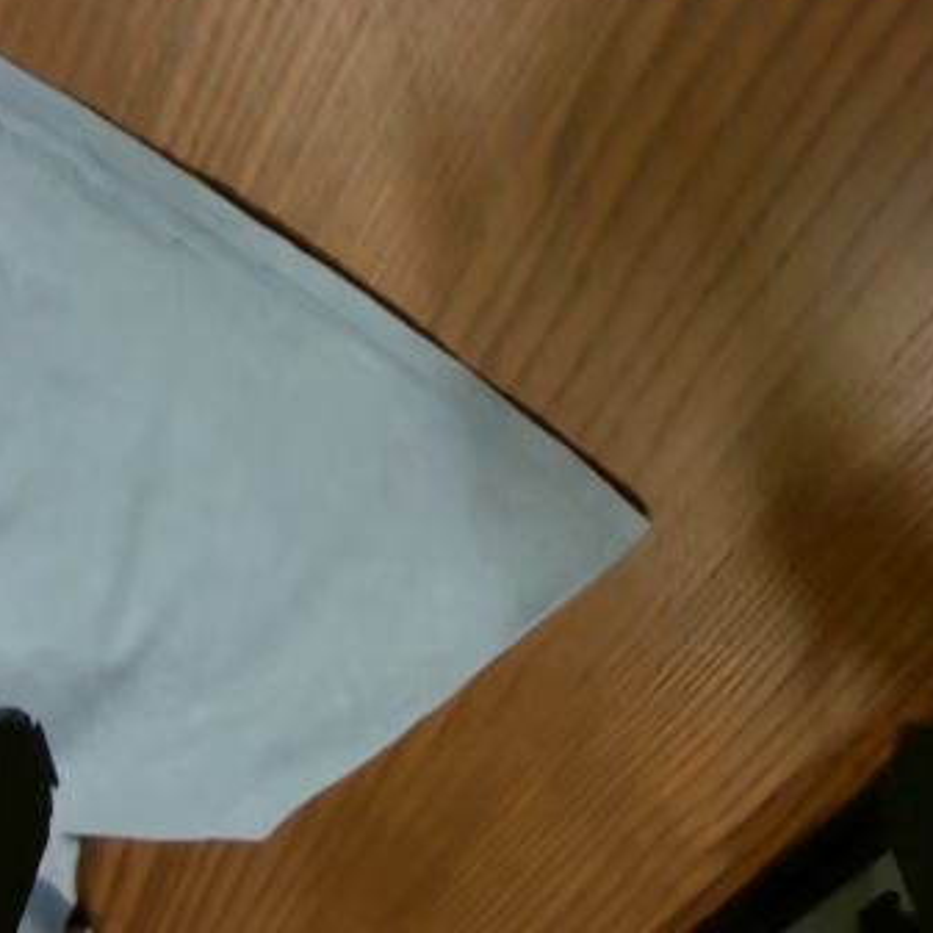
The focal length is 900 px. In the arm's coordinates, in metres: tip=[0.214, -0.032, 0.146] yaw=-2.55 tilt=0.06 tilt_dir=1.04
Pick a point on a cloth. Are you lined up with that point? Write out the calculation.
Cloth: at (37, 458)
Where the gripper would land: (505, 301)
Error right in the image ≈ -0.138 m
Error up in the image ≈ -0.052 m
Image right, in the arm's axes = (cos(yaw), sin(yaw)) = (cos(-2.55), sin(-2.55)) = (-0.830, -0.558)
Image up, in the arm's axes = (-sin(yaw), cos(yaw)) = (0.558, -0.830)
Move = error right × image right + error up × image up = -0.138 × (-0.830, -0.558) + (-0.052) × (0.558, -0.830) = (0.086, 0.120) m
Goal = tip + move = (0.214, -0.032) + (0.086, 0.120) = (0.300, 0.088) m
Distance to move = √(0.086² + 0.120²) = 0.148 m
Lined up (within 0.02 m)? 0.148 ≥ 0.02, so no
